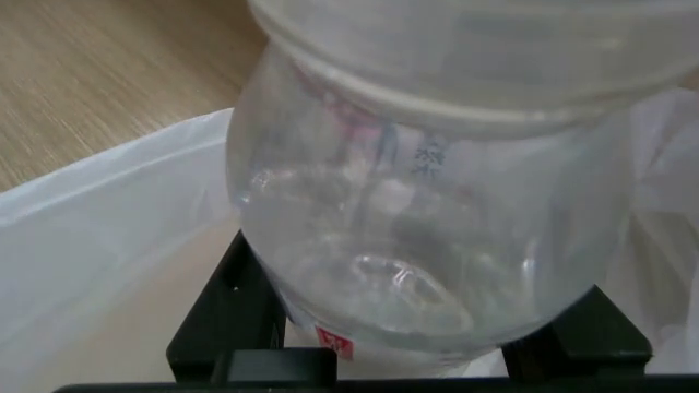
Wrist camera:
I need to know if the spot at (128, 320) is closer than 73 millimeters to the camera. (yes/no) No.
I need to know if the spot at (204, 181) is closer than 100 millimeters to the camera. (yes/no) No.
I need to know if the spot at (252, 40) is closer than 580 millimeters to the camera. (yes/no) Yes.
I need to know if the spot at (30, 304) is closer than 61 millimeters to the camera. (yes/no) No.
I need to know if the spot at (227, 118) is closer than 80 millimeters to the camera. (yes/no) No.
